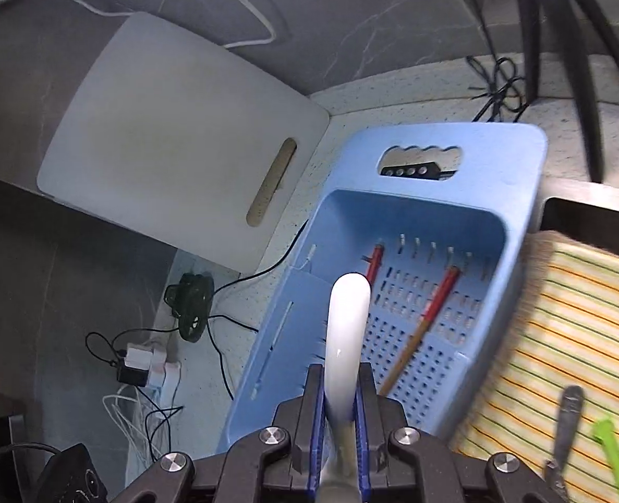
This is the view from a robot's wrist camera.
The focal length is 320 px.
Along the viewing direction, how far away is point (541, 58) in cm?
19.0
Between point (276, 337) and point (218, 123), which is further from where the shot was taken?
point (218, 123)
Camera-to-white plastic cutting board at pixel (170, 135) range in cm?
38.2
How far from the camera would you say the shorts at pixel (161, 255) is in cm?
no shorts visible
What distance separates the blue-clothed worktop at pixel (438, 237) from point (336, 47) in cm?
not visible
